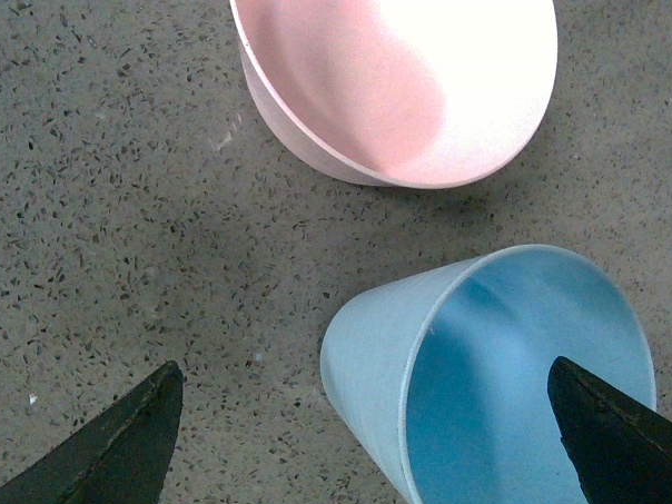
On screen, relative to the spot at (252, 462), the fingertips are higher.
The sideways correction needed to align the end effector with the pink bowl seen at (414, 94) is 2.9 centimetres to the right.
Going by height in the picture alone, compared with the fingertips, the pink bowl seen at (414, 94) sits higher.
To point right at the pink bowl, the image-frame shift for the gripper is up.
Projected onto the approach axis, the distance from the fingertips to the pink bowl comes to 12.6 centimetres.
